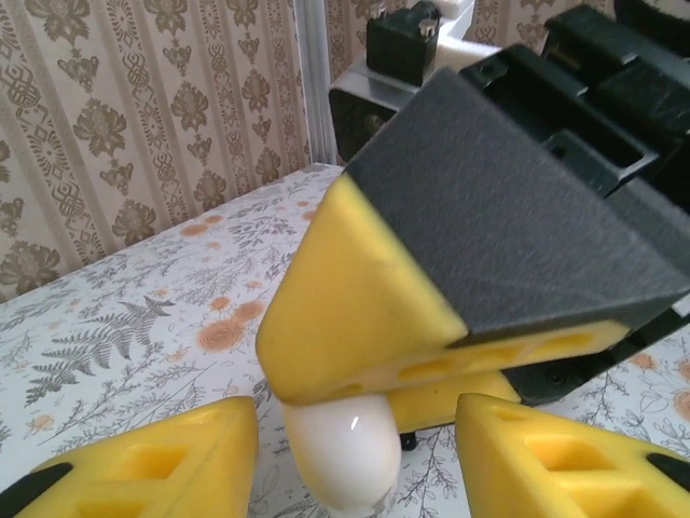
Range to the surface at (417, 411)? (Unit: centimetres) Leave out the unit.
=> 13.5
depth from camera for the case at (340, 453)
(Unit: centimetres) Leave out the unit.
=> 7.7
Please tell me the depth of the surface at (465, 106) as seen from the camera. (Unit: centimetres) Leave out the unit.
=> 7.2
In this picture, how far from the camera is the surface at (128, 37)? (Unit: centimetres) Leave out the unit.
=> 54.3
